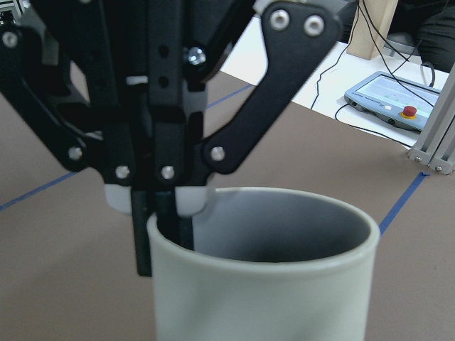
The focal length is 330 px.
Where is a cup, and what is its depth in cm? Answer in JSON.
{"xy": [279, 266], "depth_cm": 10.0}
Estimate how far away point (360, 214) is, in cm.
13.5
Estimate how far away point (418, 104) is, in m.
0.847
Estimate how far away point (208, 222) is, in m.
0.163
